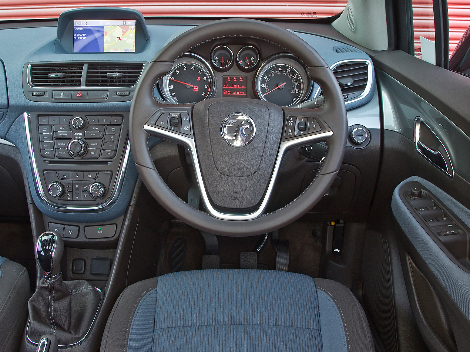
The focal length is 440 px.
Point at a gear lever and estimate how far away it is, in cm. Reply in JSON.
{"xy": [49, 253], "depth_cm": 79.7}
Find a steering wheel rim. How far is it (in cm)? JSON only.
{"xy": [321, 114], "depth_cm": 76.9}
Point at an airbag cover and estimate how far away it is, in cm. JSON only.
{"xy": [232, 161], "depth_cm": 76.7}
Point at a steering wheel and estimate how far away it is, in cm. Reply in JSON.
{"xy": [237, 137], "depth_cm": 76.7}
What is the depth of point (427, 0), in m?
1.016
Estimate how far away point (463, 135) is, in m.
0.747
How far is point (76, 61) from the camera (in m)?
0.993
